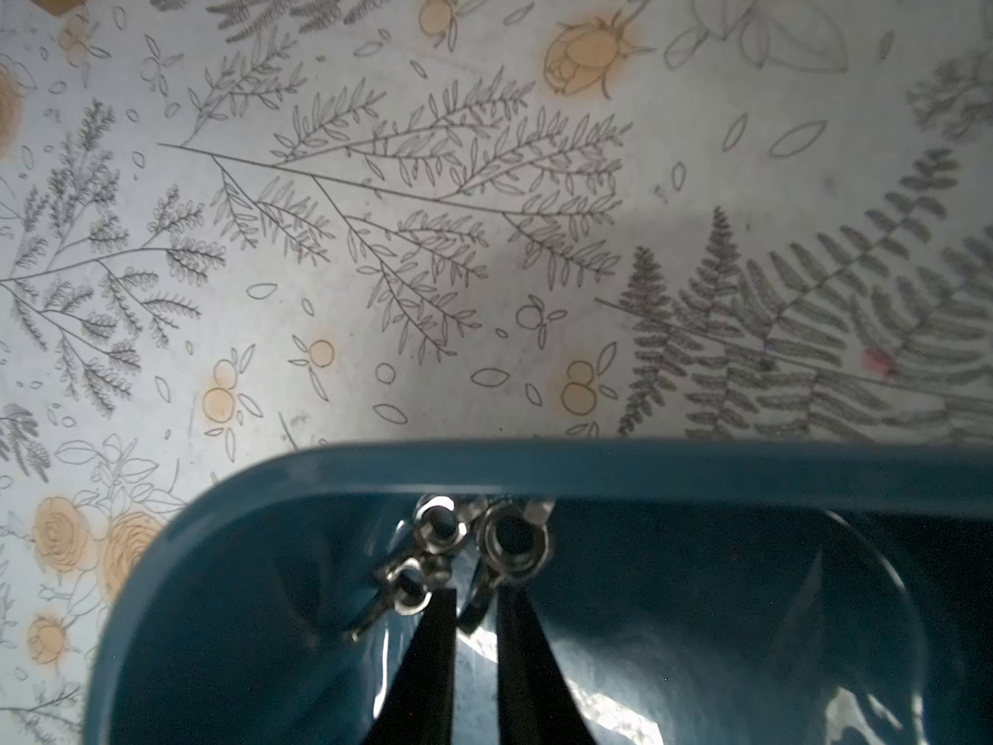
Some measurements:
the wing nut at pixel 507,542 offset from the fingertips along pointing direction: 16 mm.
